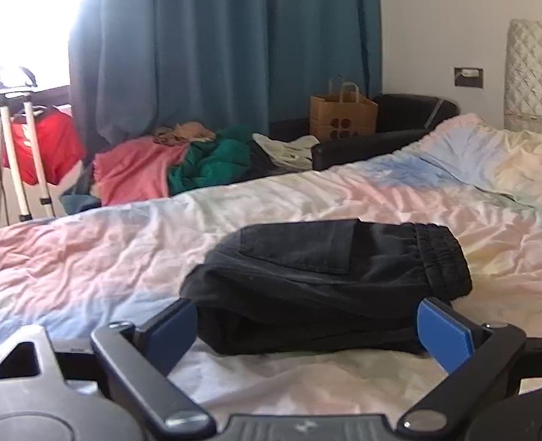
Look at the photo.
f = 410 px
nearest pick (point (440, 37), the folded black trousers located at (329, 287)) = The folded black trousers located at (329, 287)
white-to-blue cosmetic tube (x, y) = White-to-blue cosmetic tube not found
